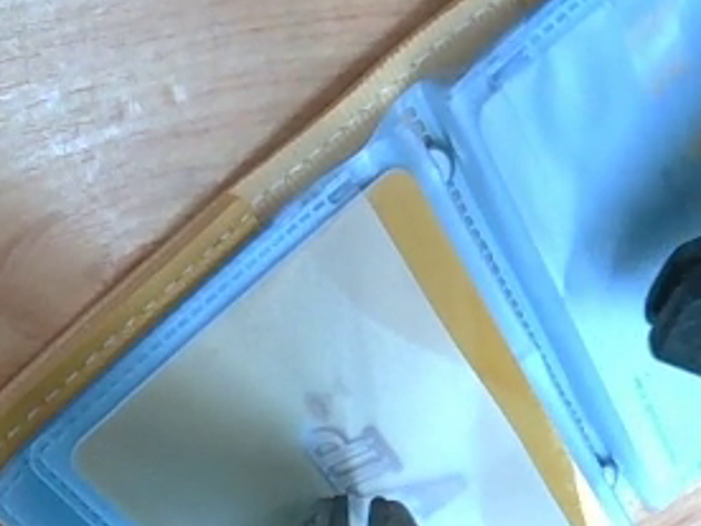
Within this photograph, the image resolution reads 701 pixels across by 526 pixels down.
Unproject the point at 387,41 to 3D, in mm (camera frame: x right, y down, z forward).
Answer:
(5, -26, 137)

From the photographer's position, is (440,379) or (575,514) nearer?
(440,379)

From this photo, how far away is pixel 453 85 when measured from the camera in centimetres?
13.9

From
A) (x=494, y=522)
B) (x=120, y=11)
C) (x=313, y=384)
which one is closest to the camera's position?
(x=120, y=11)

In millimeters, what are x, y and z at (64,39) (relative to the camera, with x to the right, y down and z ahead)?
(-29, -23, 116)

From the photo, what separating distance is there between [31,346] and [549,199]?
0.07 m

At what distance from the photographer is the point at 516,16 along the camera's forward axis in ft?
0.47

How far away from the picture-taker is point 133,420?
0.13 metres

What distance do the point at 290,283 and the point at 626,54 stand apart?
0.181 ft

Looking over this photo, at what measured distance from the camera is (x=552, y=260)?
0.508 ft

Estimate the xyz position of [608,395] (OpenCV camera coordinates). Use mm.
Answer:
(40, 21, 169)

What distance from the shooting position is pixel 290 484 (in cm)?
14.6

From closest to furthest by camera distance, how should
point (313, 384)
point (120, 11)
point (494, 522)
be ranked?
point (120, 11) → point (313, 384) → point (494, 522)

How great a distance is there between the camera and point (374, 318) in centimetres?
14.4

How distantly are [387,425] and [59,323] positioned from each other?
48 mm

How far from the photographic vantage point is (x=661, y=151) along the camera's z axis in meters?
0.16

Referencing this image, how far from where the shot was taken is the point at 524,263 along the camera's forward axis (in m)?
0.15

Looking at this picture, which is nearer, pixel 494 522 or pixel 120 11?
pixel 120 11

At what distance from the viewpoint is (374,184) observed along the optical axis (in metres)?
0.14

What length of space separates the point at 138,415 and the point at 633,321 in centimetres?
7.7

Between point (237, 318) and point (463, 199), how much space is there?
0.03 metres

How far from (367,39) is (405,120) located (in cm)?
1.1

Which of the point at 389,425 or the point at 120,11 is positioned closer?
the point at 120,11
